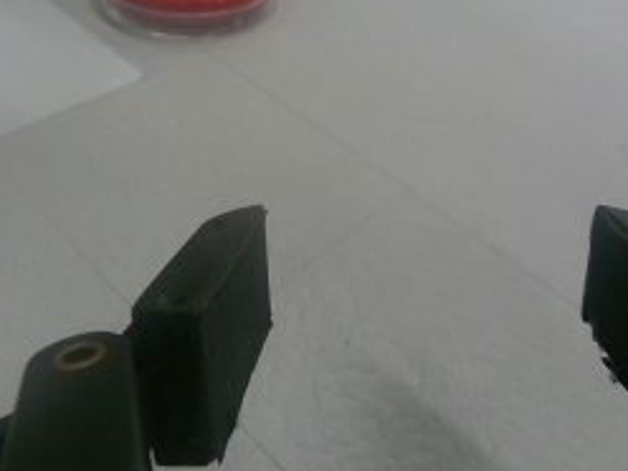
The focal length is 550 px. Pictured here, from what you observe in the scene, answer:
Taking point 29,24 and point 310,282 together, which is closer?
point 310,282

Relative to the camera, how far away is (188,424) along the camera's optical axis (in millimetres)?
72

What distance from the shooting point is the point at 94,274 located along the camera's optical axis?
159 mm

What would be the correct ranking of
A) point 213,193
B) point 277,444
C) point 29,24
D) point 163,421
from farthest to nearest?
point 29,24 > point 213,193 > point 277,444 > point 163,421

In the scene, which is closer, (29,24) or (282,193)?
(282,193)

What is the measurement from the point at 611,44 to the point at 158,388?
0.927 feet

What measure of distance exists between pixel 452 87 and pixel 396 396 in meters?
0.14

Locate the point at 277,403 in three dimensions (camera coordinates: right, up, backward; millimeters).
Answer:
(-8, -41, -136)

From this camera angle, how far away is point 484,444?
0.13 meters

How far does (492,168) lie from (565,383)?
0.276 ft

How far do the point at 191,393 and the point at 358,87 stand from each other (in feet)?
0.58

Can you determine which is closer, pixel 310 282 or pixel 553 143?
pixel 310 282

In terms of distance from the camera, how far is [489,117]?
0.709 feet

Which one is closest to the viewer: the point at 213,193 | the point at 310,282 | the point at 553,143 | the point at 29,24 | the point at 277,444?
the point at 277,444

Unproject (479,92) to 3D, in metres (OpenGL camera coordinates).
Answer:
(0.071, 0.061, -0.227)

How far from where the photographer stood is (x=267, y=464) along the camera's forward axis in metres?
0.13

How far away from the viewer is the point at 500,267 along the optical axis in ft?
0.55

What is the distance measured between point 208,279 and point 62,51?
7.51 inches

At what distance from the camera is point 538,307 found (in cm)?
15.7

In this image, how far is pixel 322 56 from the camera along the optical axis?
0.777 ft

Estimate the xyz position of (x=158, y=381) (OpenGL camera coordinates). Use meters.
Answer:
(-0.019, -0.018, -0.071)

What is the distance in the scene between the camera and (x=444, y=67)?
0.781 feet
